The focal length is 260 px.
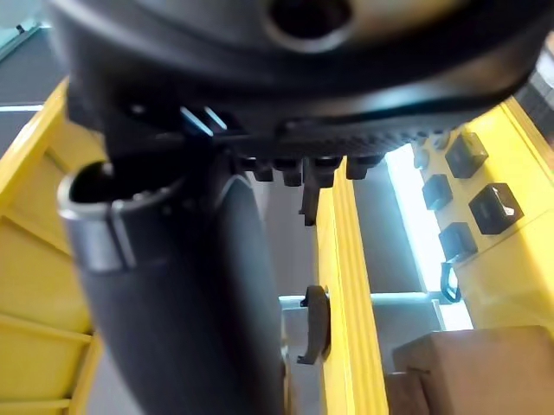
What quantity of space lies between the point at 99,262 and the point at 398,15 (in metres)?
0.07

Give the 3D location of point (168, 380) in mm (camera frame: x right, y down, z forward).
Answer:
(-29, 42, 66)

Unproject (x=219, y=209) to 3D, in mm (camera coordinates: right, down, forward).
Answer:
(-15, -1, 63)

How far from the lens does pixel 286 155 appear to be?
0.254 ft

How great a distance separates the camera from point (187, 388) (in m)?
0.07

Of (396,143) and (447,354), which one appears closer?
(396,143)

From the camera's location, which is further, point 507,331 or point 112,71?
point 507,331

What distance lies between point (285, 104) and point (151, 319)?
0.06 meters

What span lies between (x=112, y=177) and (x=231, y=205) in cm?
2.8

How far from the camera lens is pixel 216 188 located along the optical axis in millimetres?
62

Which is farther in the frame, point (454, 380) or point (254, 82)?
point (454, 380)

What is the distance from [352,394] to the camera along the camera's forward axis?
0.34 metres

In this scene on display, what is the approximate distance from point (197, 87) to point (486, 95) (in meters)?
0.06

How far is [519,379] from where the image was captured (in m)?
0.52

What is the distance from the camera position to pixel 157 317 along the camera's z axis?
0.187ft

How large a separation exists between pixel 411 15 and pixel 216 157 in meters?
0.05

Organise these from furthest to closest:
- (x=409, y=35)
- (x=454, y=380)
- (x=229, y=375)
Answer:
(x=454, y=380) → (x=229, y=375) → (x=409, y=35)

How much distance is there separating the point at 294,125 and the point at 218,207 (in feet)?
0.09

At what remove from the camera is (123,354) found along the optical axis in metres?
0.06

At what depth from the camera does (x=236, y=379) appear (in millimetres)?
67

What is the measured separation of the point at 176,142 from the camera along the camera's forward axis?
58 mm

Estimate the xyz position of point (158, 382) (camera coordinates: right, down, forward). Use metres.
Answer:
(-0.031, 0.043, 0.066)

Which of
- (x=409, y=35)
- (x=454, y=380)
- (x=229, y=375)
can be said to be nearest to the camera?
(x=409, y=35)
